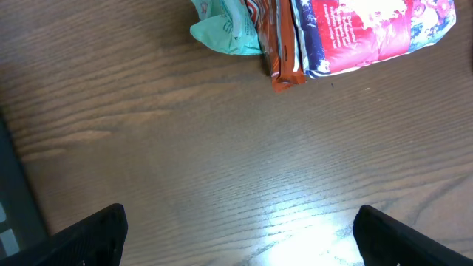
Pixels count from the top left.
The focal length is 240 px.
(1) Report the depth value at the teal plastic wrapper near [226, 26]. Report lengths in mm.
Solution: about 224mm
